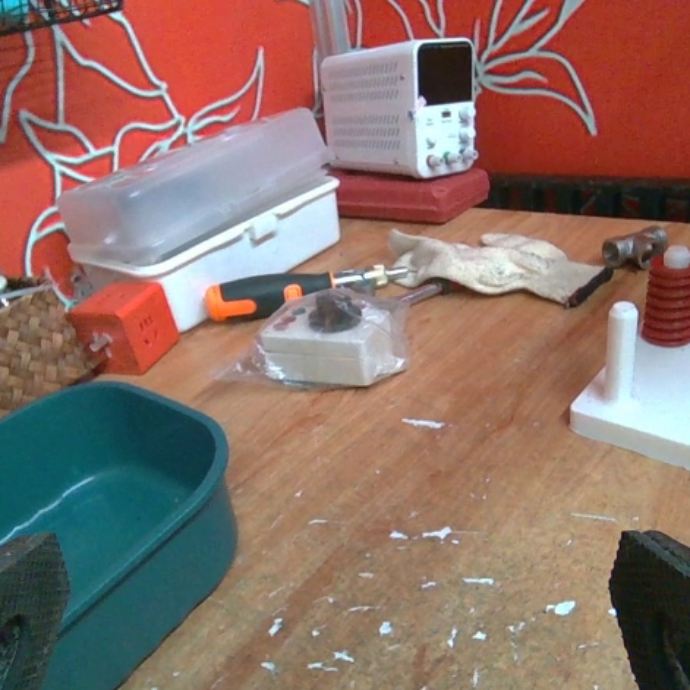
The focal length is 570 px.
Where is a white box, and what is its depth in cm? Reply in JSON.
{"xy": [299, 227], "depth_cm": 60.8}
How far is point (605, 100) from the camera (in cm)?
62.5
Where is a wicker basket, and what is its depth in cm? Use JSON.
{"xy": [19, 355], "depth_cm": 42.1}
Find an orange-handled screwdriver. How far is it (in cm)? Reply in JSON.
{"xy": [246, 299], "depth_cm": 51.2}
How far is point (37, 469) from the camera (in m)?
0.337
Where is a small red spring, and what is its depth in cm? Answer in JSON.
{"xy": [673, 289], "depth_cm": 33.7}
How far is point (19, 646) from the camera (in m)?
0.083
